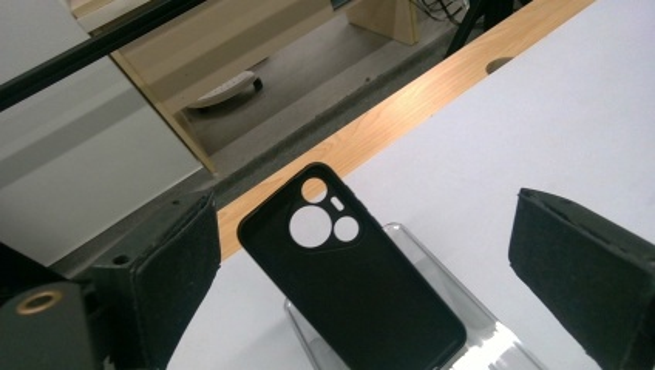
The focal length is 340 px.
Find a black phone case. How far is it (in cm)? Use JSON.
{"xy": [357, 290], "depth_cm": 23.1}
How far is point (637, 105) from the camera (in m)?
0.329
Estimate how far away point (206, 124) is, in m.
1.786
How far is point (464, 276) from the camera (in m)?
0.275
